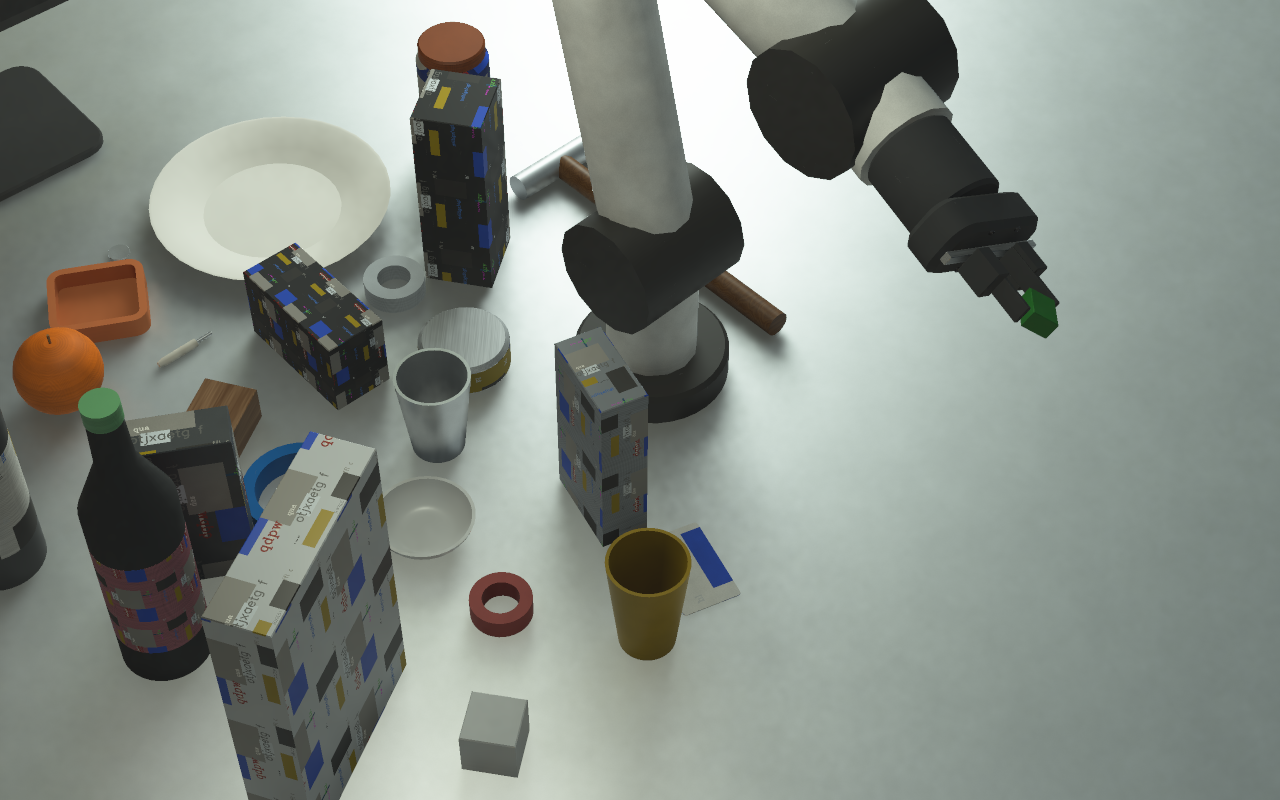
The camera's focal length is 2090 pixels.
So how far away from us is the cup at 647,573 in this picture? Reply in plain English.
I'd estimate 1.72 meters.
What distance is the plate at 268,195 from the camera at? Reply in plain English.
Around 2.09 meters.
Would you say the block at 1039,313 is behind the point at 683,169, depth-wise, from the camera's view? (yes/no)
no
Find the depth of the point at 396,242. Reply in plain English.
It's roughly 2.05 meters from the lens.
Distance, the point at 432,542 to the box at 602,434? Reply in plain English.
Around 0.21 meters, point to point.
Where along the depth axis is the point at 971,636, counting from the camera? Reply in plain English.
Maybe 1.74 meters.
